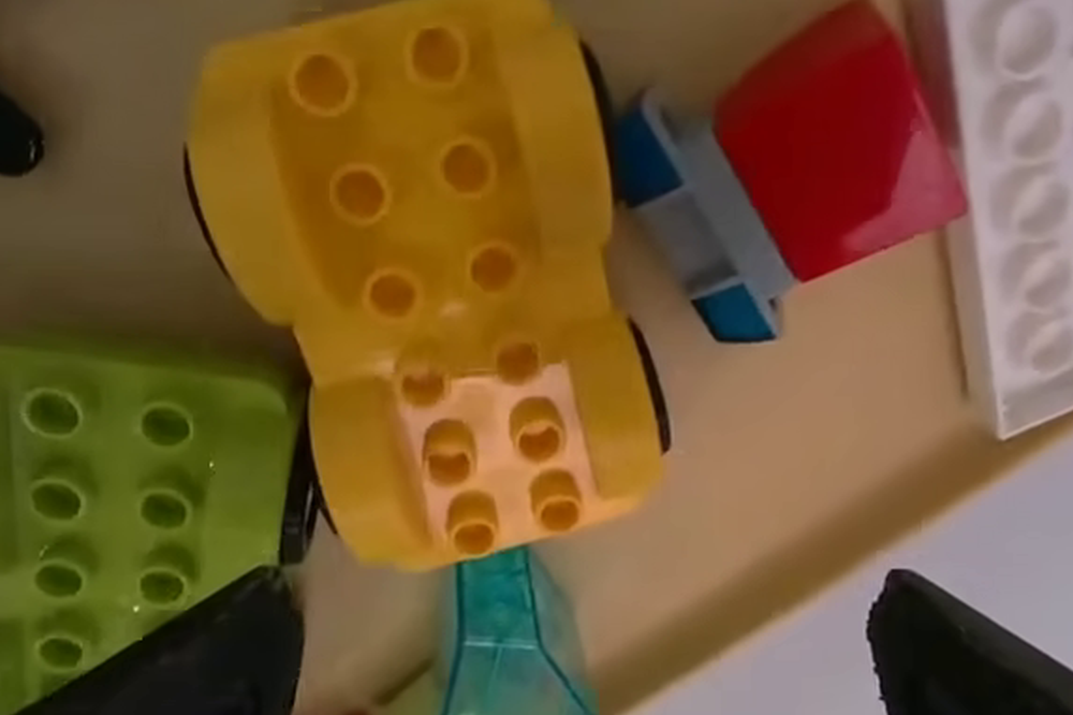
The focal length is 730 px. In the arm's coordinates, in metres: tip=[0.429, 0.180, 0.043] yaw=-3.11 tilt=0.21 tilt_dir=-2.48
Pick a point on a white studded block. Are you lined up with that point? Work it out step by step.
White studded block: pixel (1057, 171)
Going straight down, the gripper lands at: (544, 471)
Error right in the image ≈ 0.098 m
Error up in the image ≈ 0.050 m
Image right, in the arm's axes = (cos(yaw), sin(yaw)) = (cos(-3.11), sin(-3.11)) = (-1.000, -0.032)
Image up, in the arm's axes = (-sin(yaw), cos(yaw)) = (0.032, -1.000)
Move = error right × image right + error up × image up = 0.098 × (-1.000, -0.032) + 0.050 × (0.032, -1.000) = (-0.096, -0.053) m
Target = tip + move = (0.429, 0.180) + (-0.096, -0.053) = (0.333, 0.127) m
Distance to move = √((-0.096)² + (-0.053)²) = 0.110 m
Lined up (within 0.02 m)? 0.110 ≥ 0.02, so no
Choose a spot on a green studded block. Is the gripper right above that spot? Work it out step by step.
Green studded block: pixel (120, 489)
Going straight down, the gripper lands at: (544, 471)
Error right in the image ≈ -0.071 m
Error up in the image ≈ 0.002 m
Image right, in the arm's axes = (cos(yaw), sin(yaw)) = (cos(-3.11), sin(-3.11)) = (-1.000, -0.032)
Image up, in the arm's axes = (-sin(yaw), cos(yaw)) = (0.032, -1.000)
Move = error right × image right + error up × image up = -0.071 × (-1.000, -0.032) + 0.002 × (0.032, -1.000) = (0.071, 0.000) m
Target = tip + move = (0.429, 0.180) + (0.071, 0.000) = (0.500, 0.180) m
Distance to move = √(0.071² + 0.000²) = 0.071 m
Lined up (within 0.02 m)? 0.071 ≥ 0.02, so no
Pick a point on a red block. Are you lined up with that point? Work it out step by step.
Red block: pixel (832, 137)
Going straight down, the gripper lands at: (544, 471)
Error right in the image ≈ 0.047 m
Error up in the image ≈ 0.057 m
Image right, in the arm's axes = (cos(yaw), sin(yaw)) = (cos(-3.11), sin(-3.11)) = (-1.000, -0.032)
Image up, in the arm's axes = (-sin(yaw), cos(yaw)) = (0.032, -1.000)
Move = error right × image right + error up × image up = 0.047 × (-1.000, -0.032) + 0.057 × (0.032, -1.000) = (-0.045, -0.059) m
Target = tip + move = (0.429, 0.180) + (-0.045, -0.059) = (0.384, 0.121) m
Distance to move = √((-0.045)² + (-0.059)²) = 0.074 m
Lined up (within 0.02 m)? 0.074 ≥ 0.02, so no
